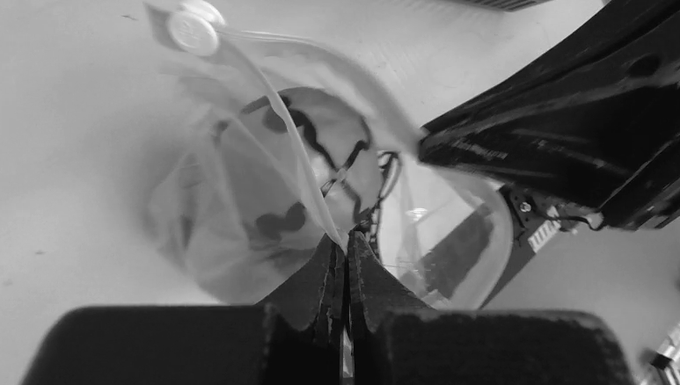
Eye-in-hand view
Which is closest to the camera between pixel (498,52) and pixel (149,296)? Pixel (149,296).
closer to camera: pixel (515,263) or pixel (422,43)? Pixel (422,43).
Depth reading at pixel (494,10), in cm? 52.5 centimetres.
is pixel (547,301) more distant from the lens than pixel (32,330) Yes.
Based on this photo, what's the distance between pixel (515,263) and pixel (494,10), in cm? 36.7 centimetres.
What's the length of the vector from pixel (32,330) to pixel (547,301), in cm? 67.2 centimetres.
